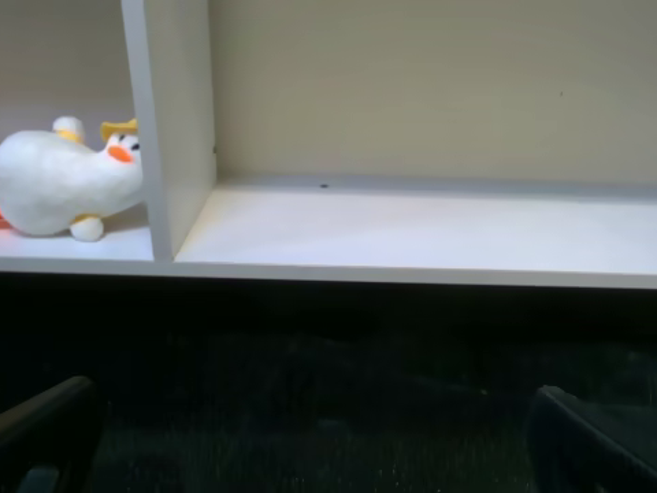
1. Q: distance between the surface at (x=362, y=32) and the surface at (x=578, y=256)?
27.8 centimetres.
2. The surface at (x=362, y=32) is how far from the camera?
43.1 centimetres.
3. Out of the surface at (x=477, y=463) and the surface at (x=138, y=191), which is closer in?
The surface at (x=477, y=463).
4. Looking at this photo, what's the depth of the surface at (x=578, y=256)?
34.8 centimetres.
